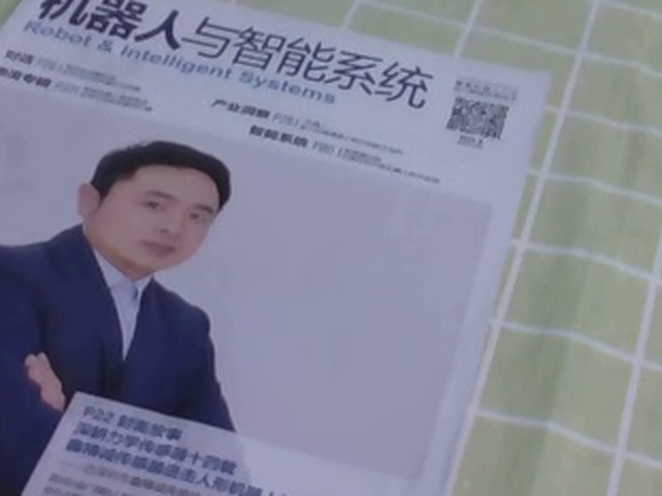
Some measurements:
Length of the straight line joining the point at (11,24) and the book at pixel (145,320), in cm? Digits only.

17.0

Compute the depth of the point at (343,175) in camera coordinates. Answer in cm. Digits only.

48.2

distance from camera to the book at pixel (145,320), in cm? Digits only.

42.2

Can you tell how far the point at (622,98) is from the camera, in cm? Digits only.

53.1

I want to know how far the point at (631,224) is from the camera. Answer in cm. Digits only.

47.9

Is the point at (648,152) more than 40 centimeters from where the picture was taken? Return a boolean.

true

